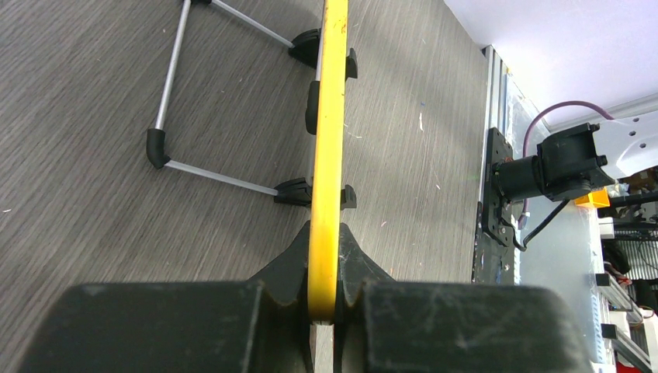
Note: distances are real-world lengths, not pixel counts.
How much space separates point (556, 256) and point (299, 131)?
61.8 cm

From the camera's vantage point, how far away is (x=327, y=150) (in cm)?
7.2

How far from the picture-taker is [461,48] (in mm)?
582

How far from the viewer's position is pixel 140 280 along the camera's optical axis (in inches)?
7.96

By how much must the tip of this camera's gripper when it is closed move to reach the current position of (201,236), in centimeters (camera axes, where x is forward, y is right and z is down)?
(8.2, -8.6, 1.5)

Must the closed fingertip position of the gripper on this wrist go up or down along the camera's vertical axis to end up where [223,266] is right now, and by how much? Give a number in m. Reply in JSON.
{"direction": "down", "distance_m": 0.037}

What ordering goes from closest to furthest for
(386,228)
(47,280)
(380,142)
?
(47,280)
(386,228)
(380,142)

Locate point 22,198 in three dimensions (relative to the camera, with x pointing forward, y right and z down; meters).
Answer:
(0.176, -0.162, 0.005)

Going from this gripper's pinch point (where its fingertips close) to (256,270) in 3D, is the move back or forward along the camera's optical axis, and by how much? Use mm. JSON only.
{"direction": "forward", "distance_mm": 103}

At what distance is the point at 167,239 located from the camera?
0.217 m

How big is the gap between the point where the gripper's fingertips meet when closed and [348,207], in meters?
0.174

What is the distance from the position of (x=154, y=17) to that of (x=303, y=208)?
0.184 m

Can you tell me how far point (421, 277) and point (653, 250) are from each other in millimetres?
3619

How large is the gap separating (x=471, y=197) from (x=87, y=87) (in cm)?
46.3

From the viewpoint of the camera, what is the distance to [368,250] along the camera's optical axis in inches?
13.05

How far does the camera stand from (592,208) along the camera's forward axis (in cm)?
88.4

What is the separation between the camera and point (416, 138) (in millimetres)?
429

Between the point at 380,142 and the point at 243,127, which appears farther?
the point at 380,142

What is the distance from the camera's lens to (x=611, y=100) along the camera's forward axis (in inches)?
27.98

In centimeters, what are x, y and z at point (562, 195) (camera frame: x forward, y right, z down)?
(45.4, 31.9, 0.9)

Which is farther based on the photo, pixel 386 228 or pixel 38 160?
pixel 386 228

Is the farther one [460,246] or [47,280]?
[460,246]

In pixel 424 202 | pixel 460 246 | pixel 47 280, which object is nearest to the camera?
pixel 47 280

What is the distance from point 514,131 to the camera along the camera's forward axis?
652 mm

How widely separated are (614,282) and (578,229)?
5.62 inches

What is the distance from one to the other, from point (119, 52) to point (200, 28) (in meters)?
0.068

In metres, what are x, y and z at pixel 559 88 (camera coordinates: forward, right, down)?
(0.720, 0.500, -0.218)
